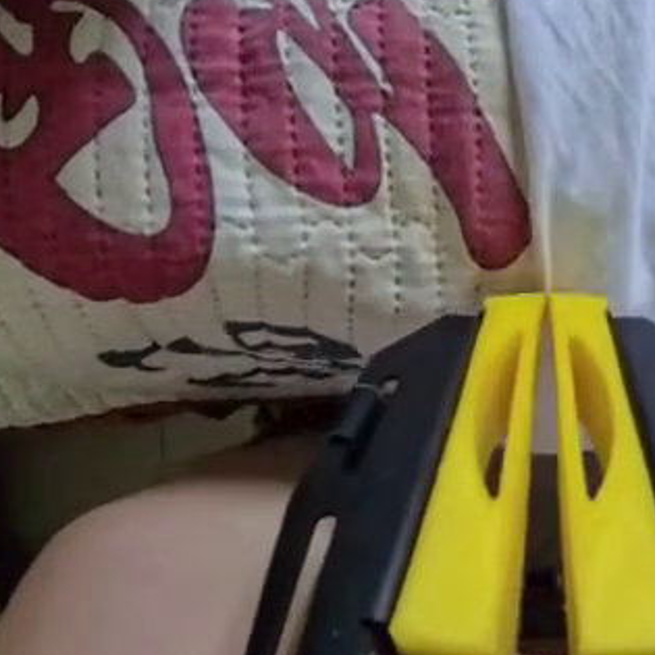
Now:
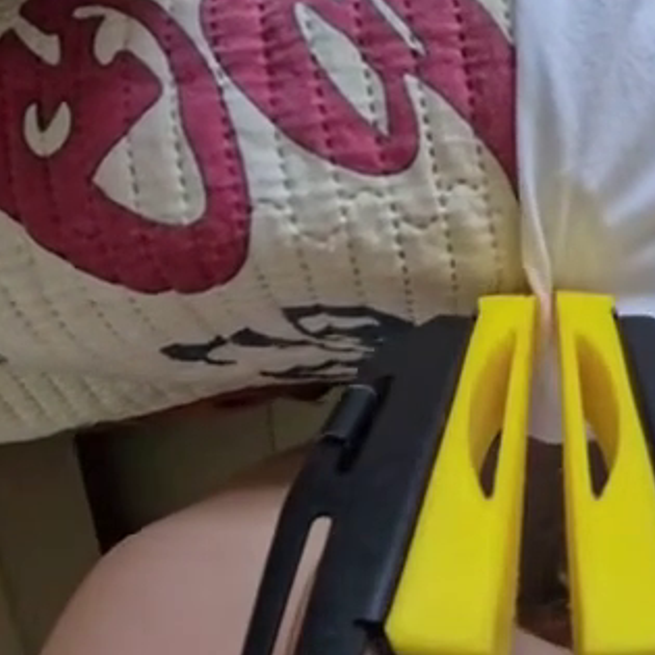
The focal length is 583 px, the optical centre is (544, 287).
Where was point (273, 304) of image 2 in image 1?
[218, 318]
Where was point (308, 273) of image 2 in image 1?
[260, 292]
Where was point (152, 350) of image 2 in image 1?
[89, 355]
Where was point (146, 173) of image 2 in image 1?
[111, 179]
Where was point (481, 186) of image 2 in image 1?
[433, 225]
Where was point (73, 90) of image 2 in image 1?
[44, 84]
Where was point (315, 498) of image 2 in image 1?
[320, 497]
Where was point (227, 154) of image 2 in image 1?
[196, 170]
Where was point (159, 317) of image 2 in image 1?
[102, 323]
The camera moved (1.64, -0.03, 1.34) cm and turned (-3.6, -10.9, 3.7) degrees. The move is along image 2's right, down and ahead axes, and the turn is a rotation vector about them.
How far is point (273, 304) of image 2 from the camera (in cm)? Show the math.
Match in image 1: (218, 318)
Lens distortion: too large to triangulate
Estimated depth ≈ 16.5 cm
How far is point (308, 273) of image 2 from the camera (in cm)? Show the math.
Match in image 1: (260, 292)
Lens distortion: too large to triangulate
Estimated depth ≈ 15.8 cm
